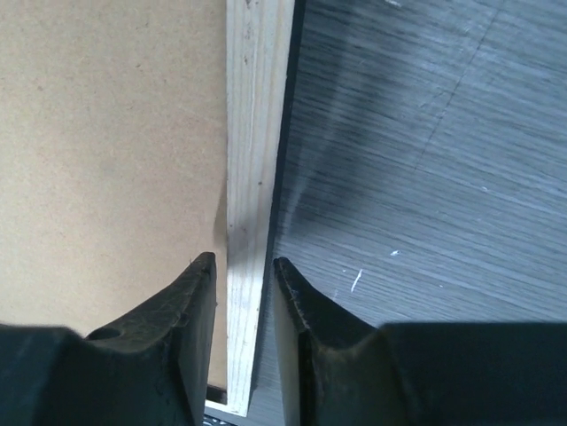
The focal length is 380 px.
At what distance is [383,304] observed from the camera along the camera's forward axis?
0.586 feet

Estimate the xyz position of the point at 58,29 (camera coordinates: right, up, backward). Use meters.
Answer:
(-0.064, 0.052, -0.104)

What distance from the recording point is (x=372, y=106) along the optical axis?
0.113 metres

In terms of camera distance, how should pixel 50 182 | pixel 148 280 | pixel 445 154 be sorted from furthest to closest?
pixel 148 280 → pixel 50 182 → pixel 445 154

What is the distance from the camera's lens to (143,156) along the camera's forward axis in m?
0.132

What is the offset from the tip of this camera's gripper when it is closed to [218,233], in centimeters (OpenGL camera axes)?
(-1.1, 1.1, -0.6)

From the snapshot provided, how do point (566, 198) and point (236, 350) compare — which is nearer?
point (566, 198)

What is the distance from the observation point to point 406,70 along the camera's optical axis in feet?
0.342

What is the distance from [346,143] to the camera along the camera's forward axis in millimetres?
123

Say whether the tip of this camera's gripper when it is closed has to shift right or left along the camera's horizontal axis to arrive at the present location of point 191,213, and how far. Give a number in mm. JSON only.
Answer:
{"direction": "left", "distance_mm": 20}

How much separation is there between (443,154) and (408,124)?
15 mm

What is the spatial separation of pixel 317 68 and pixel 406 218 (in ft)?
0.206

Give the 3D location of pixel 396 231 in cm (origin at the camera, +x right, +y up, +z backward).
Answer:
(4.1, -0.7, -14.5)

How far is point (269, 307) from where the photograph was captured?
0.195 m

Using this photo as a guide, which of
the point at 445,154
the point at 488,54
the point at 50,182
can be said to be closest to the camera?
the point at 488,54

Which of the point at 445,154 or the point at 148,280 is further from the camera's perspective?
the point at 148,280

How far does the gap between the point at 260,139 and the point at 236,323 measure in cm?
10.3

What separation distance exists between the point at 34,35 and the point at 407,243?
142 millimetres

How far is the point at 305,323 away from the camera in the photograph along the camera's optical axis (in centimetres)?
8.1

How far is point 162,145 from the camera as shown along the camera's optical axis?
127 mm

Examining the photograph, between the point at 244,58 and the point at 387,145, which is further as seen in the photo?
the point at 387,145

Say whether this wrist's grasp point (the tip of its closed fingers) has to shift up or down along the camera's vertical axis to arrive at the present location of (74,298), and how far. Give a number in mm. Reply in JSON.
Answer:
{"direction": "down", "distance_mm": 31}

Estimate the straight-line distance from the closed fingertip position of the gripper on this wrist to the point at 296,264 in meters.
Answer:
0.031

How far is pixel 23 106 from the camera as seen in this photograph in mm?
126

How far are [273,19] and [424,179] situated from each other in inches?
2.80

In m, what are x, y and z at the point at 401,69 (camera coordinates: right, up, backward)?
(0.031, 0.038, -0.104)

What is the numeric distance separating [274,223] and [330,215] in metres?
0.021
